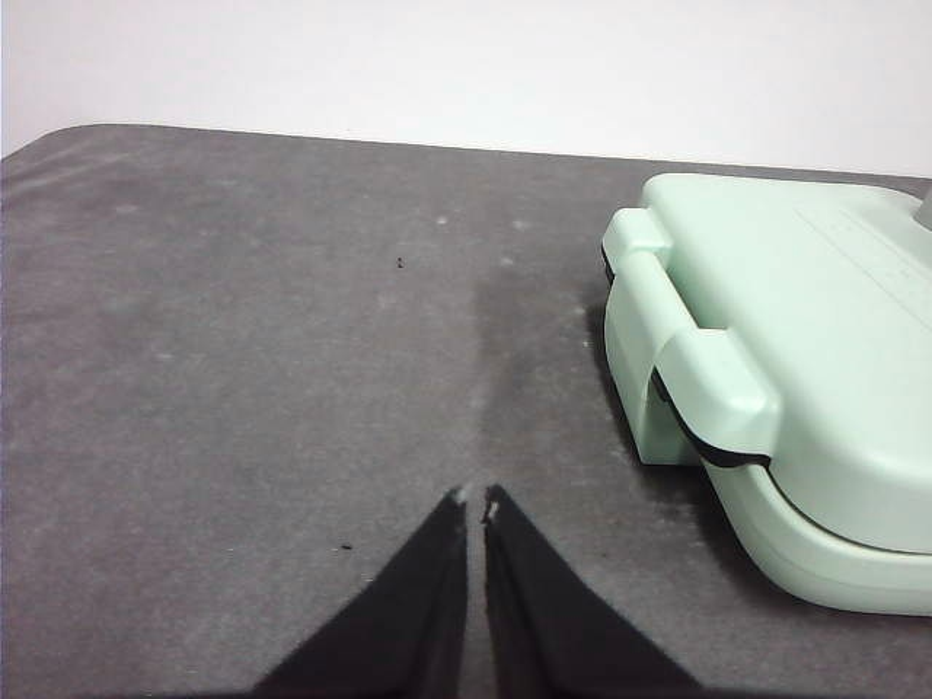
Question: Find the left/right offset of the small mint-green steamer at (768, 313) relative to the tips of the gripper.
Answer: 4.3 in to the right.

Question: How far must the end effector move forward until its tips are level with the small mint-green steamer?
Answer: 5.3 in.

